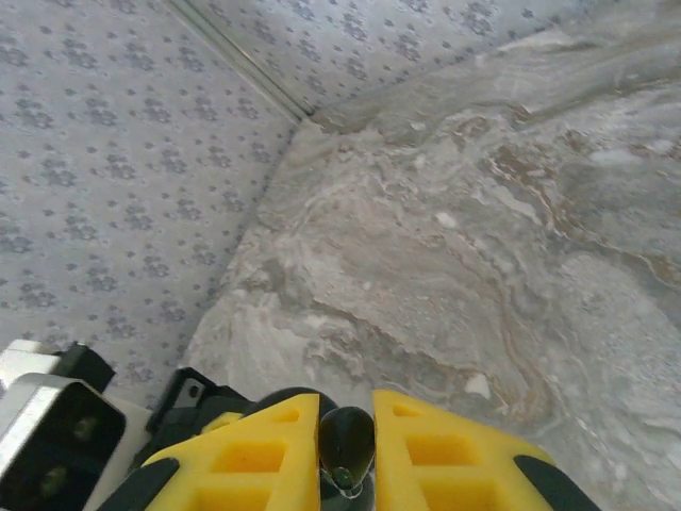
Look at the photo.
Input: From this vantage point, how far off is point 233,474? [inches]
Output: About 2.4 inches.
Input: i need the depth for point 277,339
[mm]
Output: Looks like 538 millimeters.
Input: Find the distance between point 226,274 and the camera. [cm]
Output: I'd estimate 73.3 centimeters.
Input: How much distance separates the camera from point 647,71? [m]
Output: Around 0.358 meters.
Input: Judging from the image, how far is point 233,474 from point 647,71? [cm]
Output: Somewhere around 45.2 centimeters.
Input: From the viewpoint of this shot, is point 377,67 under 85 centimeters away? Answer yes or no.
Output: Yes.
